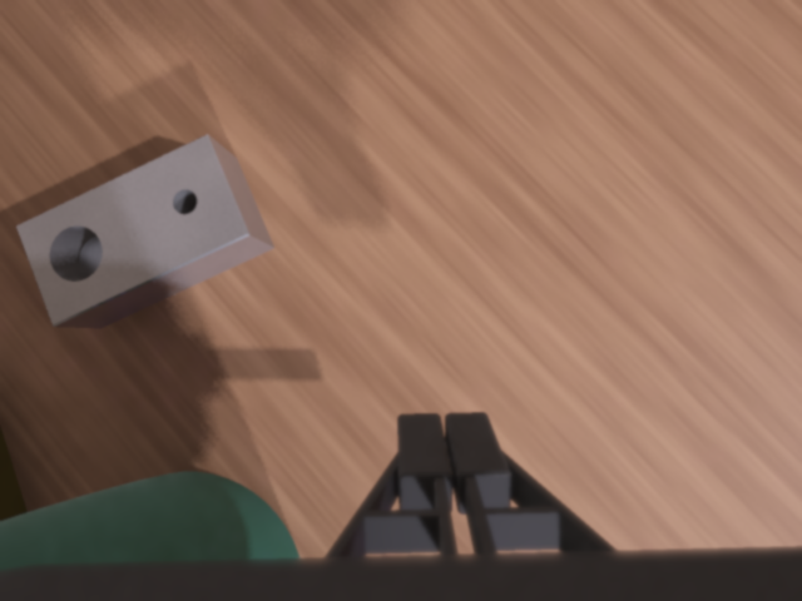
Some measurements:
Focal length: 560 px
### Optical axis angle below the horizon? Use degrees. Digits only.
83

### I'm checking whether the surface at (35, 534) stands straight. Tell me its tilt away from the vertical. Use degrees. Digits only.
2

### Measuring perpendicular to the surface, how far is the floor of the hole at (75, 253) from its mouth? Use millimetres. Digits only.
12

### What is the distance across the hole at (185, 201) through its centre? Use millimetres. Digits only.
7

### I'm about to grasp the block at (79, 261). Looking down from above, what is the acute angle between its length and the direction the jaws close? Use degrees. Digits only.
23

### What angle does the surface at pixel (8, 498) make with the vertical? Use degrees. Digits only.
0

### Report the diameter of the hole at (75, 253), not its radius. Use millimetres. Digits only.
16

